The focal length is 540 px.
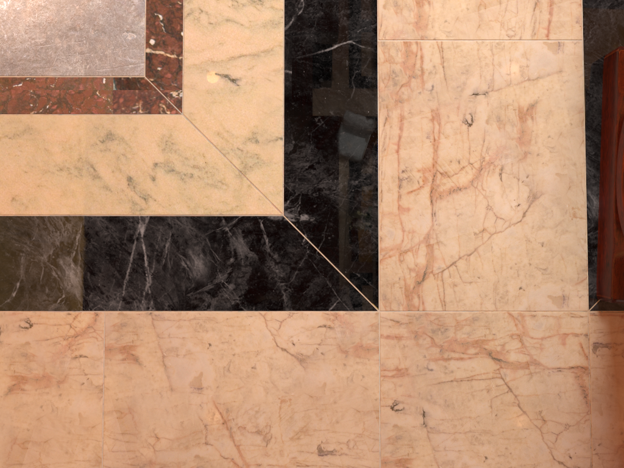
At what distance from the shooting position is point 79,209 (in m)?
1.30

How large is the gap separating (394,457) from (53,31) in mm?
1314

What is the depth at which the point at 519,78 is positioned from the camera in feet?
4.31

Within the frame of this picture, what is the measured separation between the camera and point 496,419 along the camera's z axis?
128 cm

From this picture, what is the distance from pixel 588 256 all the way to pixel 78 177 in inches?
48.9

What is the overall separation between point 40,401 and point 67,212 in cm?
45

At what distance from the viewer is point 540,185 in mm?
1303

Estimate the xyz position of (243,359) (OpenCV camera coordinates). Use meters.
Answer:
(-0.16, 0.35, 1.29)

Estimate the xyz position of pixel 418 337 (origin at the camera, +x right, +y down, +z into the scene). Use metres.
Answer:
(0.25, 0.30, 1.29)

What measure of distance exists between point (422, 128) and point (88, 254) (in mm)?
861

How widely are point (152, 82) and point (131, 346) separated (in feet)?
2.09

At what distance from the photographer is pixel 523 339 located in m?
1.29

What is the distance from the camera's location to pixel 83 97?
1.31 meters

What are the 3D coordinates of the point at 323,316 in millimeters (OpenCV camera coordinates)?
(27, 249, 1290)

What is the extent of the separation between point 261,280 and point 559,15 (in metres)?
0.97

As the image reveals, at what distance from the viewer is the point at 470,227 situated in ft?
4.26

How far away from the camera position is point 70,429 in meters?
1.28

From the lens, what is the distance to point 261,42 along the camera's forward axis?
4.32 feet
